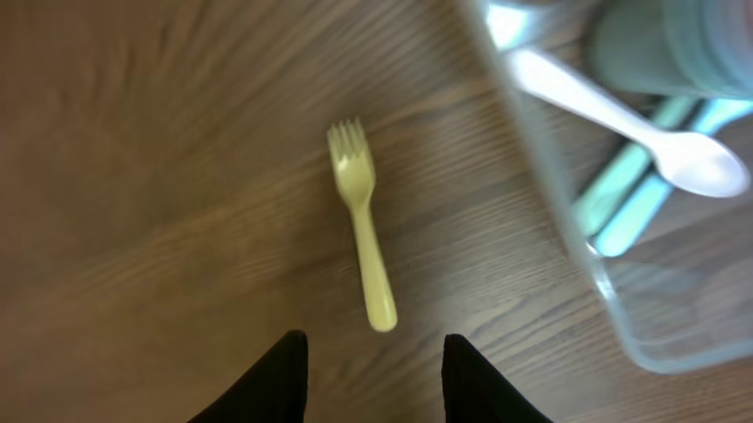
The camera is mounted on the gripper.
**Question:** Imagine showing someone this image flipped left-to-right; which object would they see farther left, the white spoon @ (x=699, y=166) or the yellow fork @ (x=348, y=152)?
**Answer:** the white spoon

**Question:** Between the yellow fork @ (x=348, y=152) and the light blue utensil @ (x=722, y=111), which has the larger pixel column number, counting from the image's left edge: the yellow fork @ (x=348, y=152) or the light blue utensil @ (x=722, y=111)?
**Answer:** the light blue utensil

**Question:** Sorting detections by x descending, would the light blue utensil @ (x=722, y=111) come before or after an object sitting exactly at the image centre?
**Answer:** before

